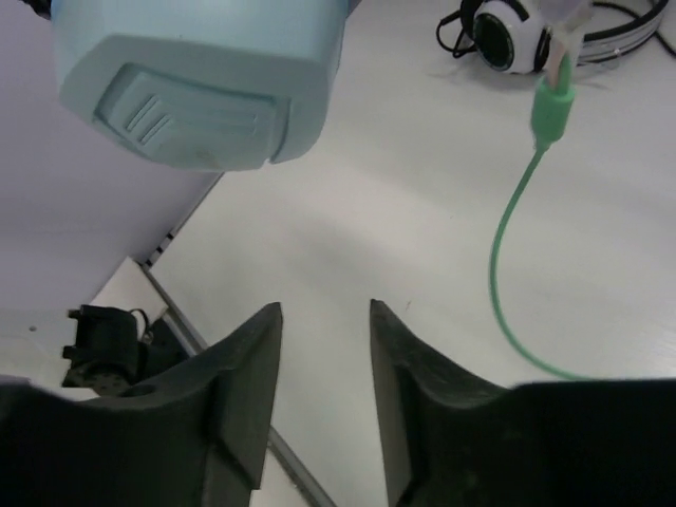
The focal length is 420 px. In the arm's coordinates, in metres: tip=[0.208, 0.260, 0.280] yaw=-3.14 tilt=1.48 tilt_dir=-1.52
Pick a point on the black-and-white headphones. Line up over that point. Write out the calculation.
Black-and-white headphones: at (505, 31)
Spot straight below the gripper: (490, 436)
Error right in the image ≈ 0.112 m
Error up in the image ≈ 0.362 m
Image right, in the arm's axes = (cos(yaw), sin(yaw)) = (cos(-3.14), sin(-3.14)) = (-1.000, -0.002)
Image up, in the arm's axes = (-sin(yaw), cos(yaw)) = (0.002, -1.000)
Move = error right · image right + error up · image up = 0.112 · (-1.000, -0.002) + 0.362 · (0.002, -1.000) = (-0.111, -0.362) m
New position = tip + move = (0.208, 0.260) + (-0.111, -0.362) = (0.097, -0.102) m
Distance to move = √((-0.111)² + (-0.362)²) = 0.379 m
Lined up already (within 0.02 m)? 0.379 ≥ 0.02, so no
